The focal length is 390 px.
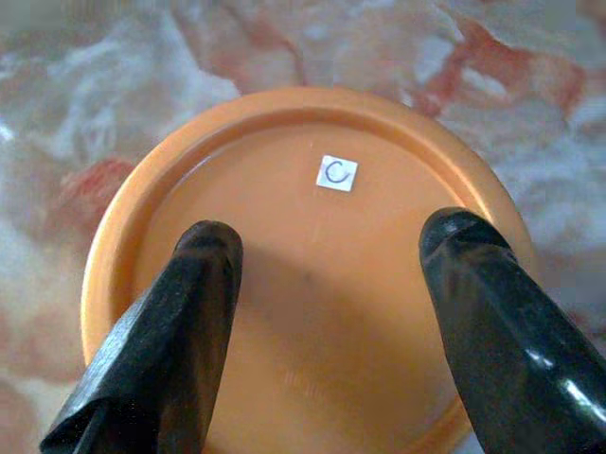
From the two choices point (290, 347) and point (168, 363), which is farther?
point (290, 347)

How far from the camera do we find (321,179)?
12.3 centimetres

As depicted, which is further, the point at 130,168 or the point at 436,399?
the point at 130,168

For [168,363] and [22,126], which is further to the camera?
[22,126]

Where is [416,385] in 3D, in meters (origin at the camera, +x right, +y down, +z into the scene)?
(0.029, 0.043, 0.102)

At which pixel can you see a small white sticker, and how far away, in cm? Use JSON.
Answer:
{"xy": [338, 173], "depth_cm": 12.4}

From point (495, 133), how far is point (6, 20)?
284mm

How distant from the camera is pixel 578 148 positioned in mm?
187

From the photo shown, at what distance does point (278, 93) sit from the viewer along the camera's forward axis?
0.418 ft

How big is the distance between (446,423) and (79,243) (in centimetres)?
16.3

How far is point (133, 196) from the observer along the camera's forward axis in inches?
4.59

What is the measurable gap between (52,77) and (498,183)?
229 mm

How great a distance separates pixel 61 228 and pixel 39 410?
0.08 meters

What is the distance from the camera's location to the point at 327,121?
12.8cm

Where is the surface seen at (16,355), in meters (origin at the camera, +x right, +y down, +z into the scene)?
(-0.118, 0.053, 0.154)

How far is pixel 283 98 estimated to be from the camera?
12.7cm

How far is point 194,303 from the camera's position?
6.5 centimetres

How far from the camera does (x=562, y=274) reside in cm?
16.4
